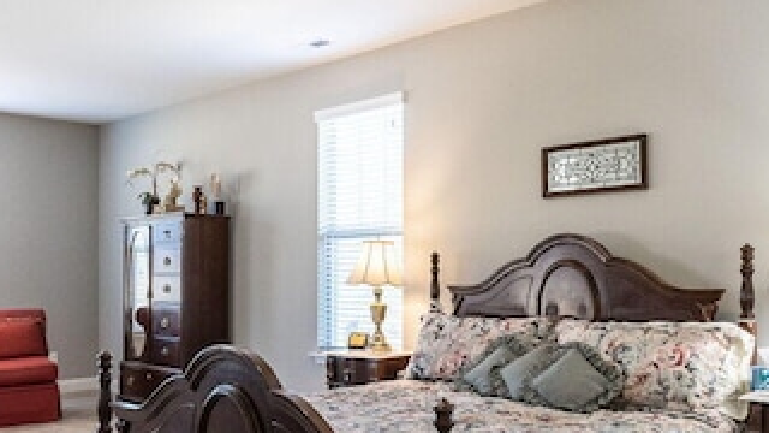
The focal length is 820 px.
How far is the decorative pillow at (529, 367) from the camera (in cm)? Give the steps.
Edges: (555, 341), (509, 398)
True size ~ 33.7 cm
Size in pixels = sqrt((555 - 509)**2 + (398 - 341)**2) = 73 px
Distance = focal length * true size / size in pixels = 820 * 33.7 / 73 = 378.5 cm
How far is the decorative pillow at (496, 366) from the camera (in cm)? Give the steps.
Edges: (513, 334), (487, 396)
True size ~ 32.8 cm
Size in pixels = sqrt((513 - 487)**2 + (396 - 334)**2) = 67 px
Distance = focal length * true size / size in pixels = 820 * 32.8 / 67 = 401.4 cm
